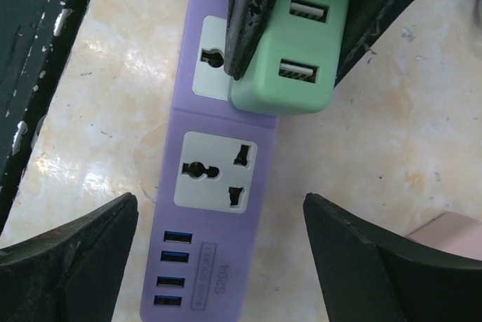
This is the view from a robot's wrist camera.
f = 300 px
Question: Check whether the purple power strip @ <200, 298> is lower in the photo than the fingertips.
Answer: Yes.

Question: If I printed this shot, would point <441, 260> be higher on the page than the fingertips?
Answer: No.

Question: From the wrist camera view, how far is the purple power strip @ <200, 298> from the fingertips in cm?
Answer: 4.7 centimeters.

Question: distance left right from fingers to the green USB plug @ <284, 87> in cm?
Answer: Right 2.0 centimeters.

